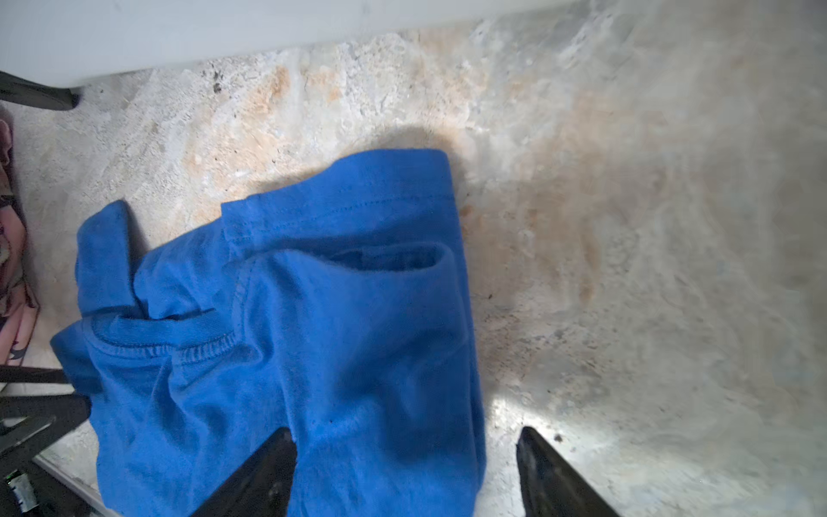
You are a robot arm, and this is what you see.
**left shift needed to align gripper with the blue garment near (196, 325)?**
yes

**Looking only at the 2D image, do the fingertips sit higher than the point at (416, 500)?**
yes

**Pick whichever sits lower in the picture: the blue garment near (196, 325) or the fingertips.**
the fingertips

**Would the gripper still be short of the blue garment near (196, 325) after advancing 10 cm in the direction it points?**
no

